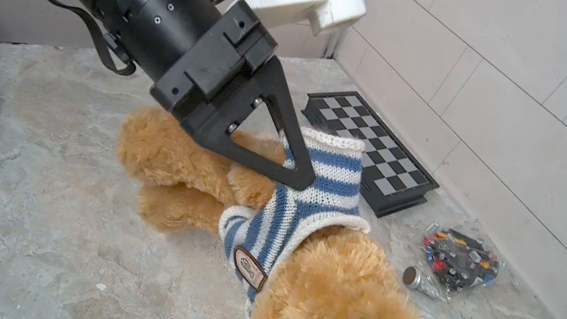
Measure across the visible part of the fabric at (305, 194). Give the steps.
Real size ≈ 11.3 cm
Opposite edges: (220, 235), (361, 168)
Apparent size = √((361 − 220)² + (235 − 168)²) = 156 px
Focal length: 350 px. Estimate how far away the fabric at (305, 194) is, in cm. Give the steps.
Depth = focal length × real size / apparent size = 350 × 11.3 / 156 = 25.4 cm
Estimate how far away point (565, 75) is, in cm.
50.5
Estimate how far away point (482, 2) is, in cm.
59.0
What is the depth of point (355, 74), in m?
0.859
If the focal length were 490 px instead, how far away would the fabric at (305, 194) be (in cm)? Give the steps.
Depth = focal length × real size / apparent size = 490 × 11.3 / 156 = 35.5 cm
